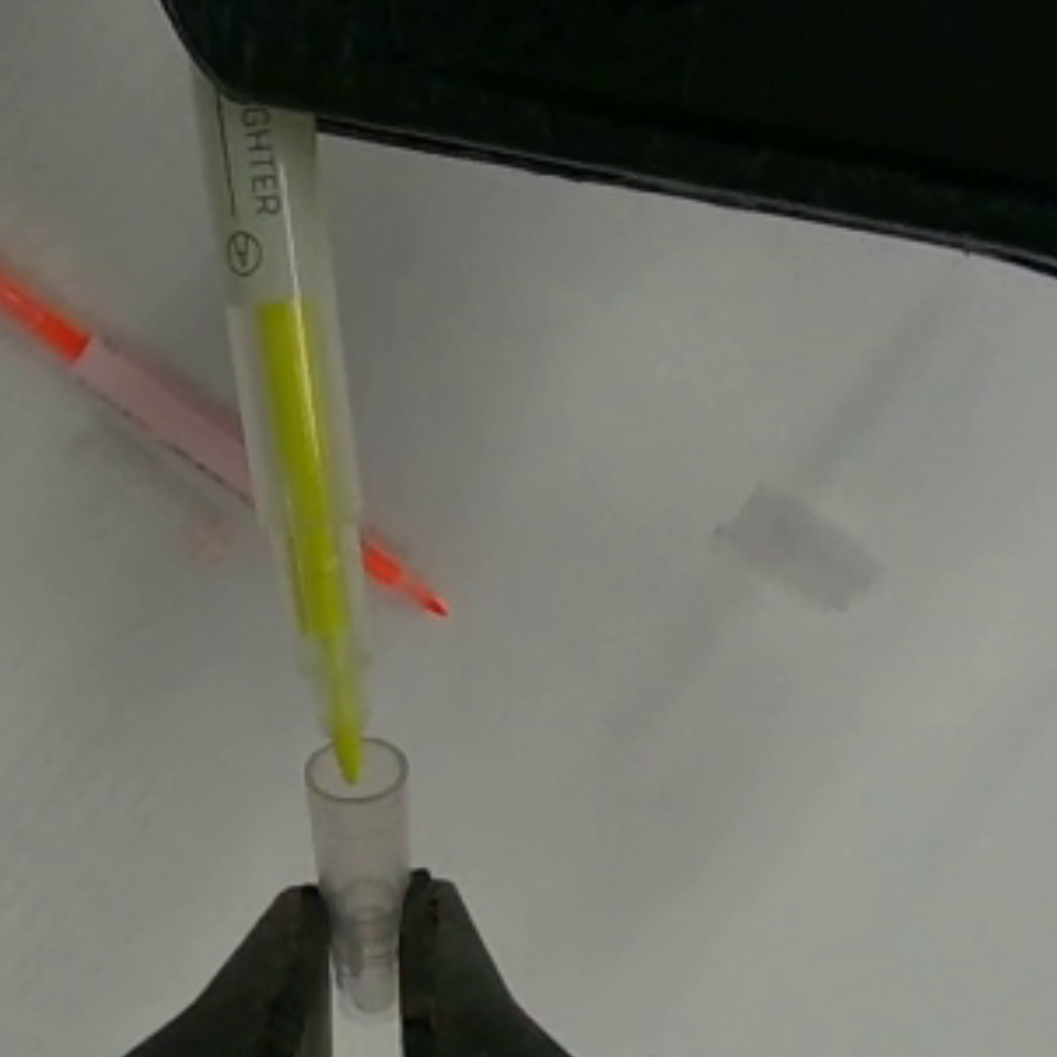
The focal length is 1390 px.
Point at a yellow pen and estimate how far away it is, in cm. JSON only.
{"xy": [260, 148], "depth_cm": 11.3}
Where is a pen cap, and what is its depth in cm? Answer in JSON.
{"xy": [362, 838], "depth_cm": 13.3}
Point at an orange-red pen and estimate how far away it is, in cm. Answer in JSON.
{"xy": [145, 393], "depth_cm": 25.1}
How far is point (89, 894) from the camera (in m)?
0.28
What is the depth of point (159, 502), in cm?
26.1
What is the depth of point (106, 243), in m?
0.24
